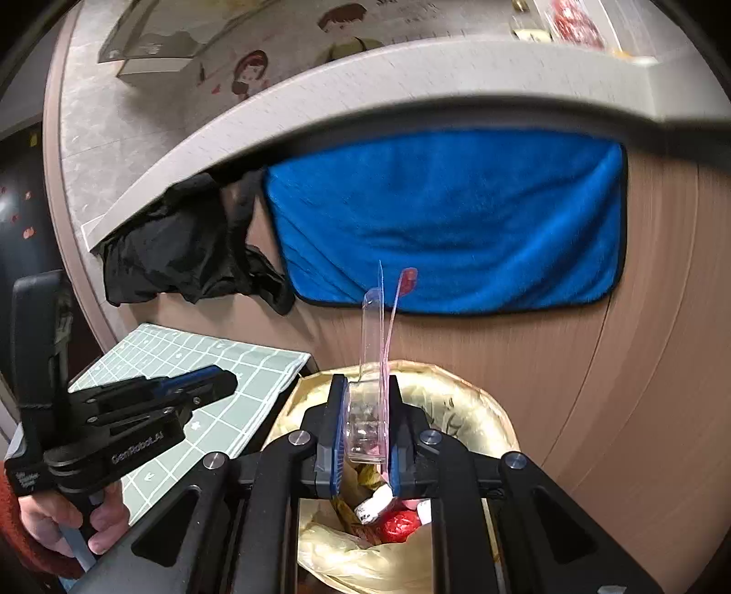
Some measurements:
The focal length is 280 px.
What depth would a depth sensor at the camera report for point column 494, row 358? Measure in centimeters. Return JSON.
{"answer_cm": 28.4}
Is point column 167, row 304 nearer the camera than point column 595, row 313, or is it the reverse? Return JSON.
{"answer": "point column 595, row 313"}
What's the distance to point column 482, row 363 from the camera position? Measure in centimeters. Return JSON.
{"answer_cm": 29.3}
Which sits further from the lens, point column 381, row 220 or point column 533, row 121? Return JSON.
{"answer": "point column 381, row 220"}
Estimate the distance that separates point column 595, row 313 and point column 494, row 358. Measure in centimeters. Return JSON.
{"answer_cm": 12.5}
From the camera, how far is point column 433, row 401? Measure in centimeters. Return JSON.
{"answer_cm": 29.4}
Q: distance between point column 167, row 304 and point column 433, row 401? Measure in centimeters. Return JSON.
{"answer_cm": 58.3}
